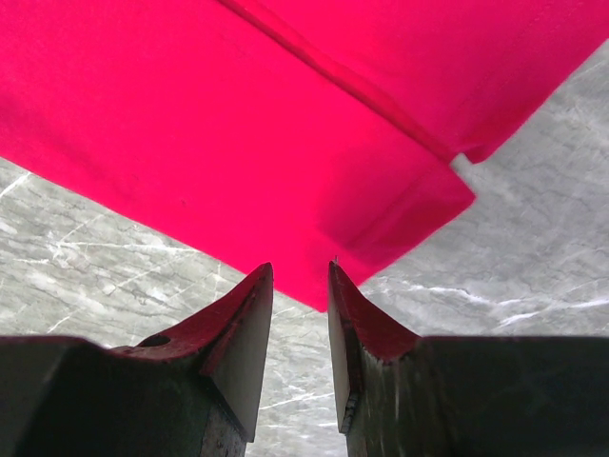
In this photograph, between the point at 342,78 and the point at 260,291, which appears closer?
the point at 260,291

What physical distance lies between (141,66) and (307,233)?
0.10 m

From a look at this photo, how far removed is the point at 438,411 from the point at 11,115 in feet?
0.65

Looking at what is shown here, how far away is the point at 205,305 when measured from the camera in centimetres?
22.7

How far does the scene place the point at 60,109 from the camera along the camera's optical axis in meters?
0.15

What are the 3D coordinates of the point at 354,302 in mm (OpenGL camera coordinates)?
(12, -21, -102)

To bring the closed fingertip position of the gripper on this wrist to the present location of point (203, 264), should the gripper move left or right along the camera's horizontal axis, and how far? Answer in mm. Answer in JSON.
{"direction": "left", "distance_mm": 55}

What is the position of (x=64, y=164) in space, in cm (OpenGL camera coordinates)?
(-11.3, 2.8, -16.8)

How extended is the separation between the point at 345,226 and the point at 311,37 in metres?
0.09

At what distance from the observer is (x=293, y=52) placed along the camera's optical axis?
13.6cm

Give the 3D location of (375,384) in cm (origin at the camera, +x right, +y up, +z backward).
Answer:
(0.8, -2.0, -4.7)

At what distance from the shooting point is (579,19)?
0.409 ft

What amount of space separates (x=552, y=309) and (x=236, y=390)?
201 mm

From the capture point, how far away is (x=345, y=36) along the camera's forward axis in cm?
13.2

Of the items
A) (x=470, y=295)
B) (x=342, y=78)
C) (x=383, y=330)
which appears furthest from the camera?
(x=470, y=295)

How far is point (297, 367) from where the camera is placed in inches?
10.27

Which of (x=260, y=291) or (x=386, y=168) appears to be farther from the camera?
(x=386, y=168)

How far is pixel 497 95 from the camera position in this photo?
13.9 centimetres

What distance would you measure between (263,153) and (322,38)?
52mm

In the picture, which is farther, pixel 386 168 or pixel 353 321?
pixel 386 168

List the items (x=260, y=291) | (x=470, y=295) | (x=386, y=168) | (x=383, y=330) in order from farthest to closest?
(x=470, y=295) → (x=386, y=168) → (x=260, y=291) → (x=383, y=330)

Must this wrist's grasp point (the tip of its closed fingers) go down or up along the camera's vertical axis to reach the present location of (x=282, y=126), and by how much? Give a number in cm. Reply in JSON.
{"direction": "up", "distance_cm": 6.0}

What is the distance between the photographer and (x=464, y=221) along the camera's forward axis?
17.9 cm

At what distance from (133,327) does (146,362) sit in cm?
23.1

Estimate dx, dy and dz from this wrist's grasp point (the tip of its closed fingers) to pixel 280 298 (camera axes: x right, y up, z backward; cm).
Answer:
(-1.3, -2.4, -7.0)

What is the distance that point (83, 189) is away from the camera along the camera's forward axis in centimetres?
17.7

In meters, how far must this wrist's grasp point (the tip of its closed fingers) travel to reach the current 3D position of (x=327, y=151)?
0.05
